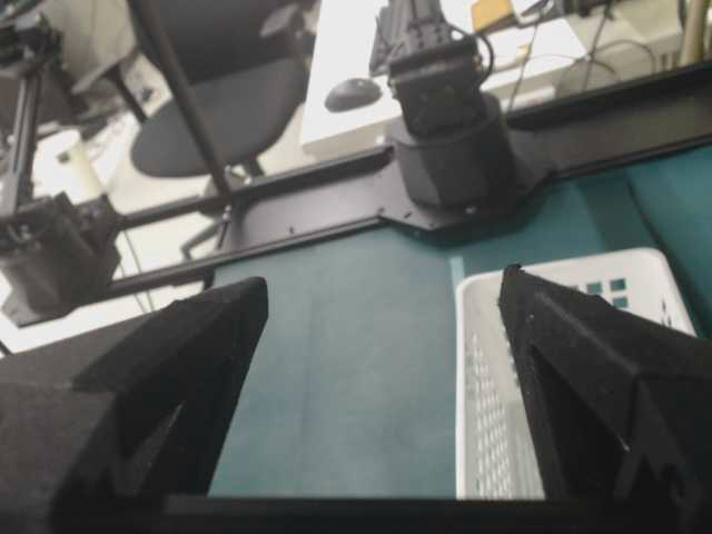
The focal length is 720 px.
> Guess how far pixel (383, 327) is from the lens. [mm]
Around 669mm.
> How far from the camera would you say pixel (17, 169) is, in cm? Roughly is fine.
Around 82cm.
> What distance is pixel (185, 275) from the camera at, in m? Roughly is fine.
Around 0.85m.
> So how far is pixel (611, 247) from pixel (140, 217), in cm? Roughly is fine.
Around 63cm.
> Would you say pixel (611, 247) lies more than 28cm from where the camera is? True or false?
True.
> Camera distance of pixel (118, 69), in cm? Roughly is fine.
Around 197cm.
